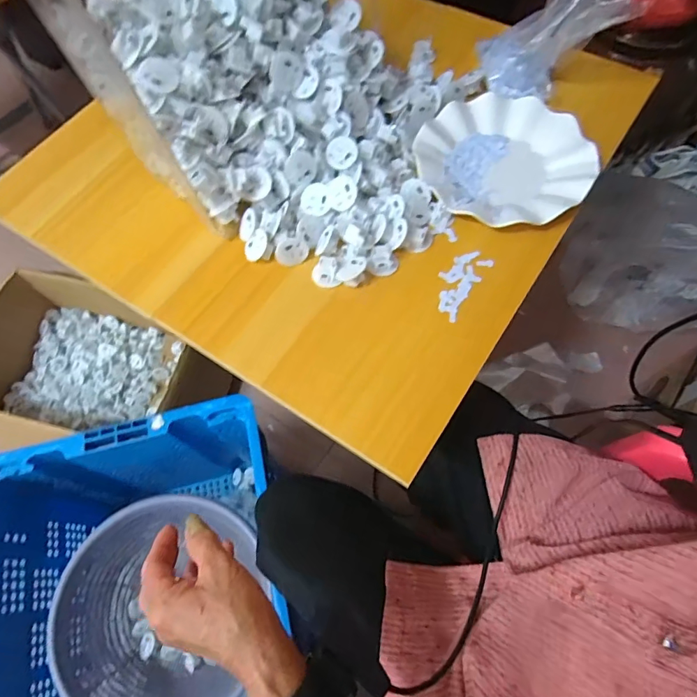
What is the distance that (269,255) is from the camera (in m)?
0.47

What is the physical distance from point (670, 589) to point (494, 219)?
0.35 m

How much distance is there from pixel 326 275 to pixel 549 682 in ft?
1.25

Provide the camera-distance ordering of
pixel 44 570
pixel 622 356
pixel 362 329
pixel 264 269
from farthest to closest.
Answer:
pixel 622 356
pixel 44 570
pixel 264 269
pixel 362 329

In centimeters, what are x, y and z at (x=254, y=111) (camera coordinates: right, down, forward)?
(-9.0, -22.8, 45.0)

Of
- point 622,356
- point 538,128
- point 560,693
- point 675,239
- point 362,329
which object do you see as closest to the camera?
point 560,693

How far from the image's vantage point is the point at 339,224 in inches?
18.32

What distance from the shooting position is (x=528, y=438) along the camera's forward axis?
48.8cm

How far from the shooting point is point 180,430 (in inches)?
26.43

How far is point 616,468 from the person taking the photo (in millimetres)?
459

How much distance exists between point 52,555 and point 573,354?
1064 mm

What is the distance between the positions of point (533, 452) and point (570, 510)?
0.224ft

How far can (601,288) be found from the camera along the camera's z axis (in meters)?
1.02

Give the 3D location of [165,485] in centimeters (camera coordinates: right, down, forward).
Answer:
(-35.2, 26.5, 85.9)

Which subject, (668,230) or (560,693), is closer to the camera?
(560,693)

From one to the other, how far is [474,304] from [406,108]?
253mm

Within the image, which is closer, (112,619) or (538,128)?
(538,128)

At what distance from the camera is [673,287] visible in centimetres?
91.4

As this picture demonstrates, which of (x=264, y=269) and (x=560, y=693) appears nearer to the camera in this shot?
(x=560, y=693)

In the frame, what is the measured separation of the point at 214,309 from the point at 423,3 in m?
0.58

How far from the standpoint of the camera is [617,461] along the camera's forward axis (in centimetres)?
46.9

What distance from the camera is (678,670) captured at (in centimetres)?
24.2

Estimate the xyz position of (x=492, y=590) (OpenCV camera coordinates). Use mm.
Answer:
(149, 251, 450)
